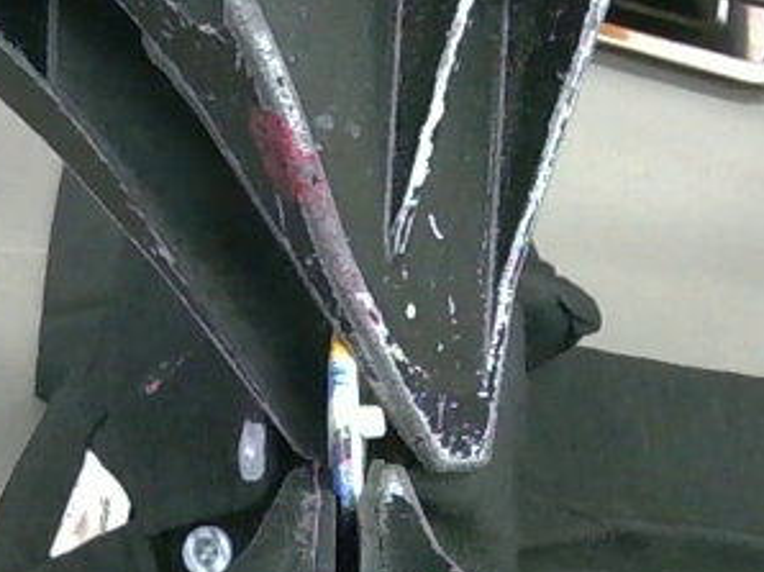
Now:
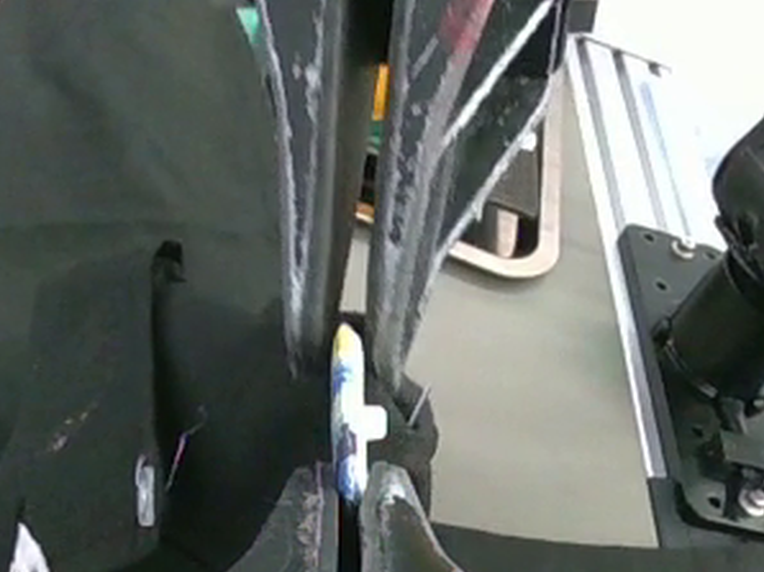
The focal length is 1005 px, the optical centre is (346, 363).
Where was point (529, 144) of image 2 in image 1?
out of view
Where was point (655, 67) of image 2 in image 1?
out of view
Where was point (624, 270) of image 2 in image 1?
out of view
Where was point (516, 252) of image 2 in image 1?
out of view
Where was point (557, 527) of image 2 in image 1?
out of view
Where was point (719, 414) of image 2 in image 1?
out of view
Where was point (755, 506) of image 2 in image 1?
out of view
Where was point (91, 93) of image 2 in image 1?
out of view
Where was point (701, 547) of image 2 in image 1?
out of view
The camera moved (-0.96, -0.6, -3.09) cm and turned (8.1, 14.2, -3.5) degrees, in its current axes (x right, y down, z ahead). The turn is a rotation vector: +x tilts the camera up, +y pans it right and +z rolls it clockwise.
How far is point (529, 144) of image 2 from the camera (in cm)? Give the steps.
Same point in image 1: out of view, so can't triangulate
Estimated depth ≈ 57.0 cm
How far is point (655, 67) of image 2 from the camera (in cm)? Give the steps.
Same point in image 1: out of view, so can't triangulate
Estimated depth ≈ 74.0 cm
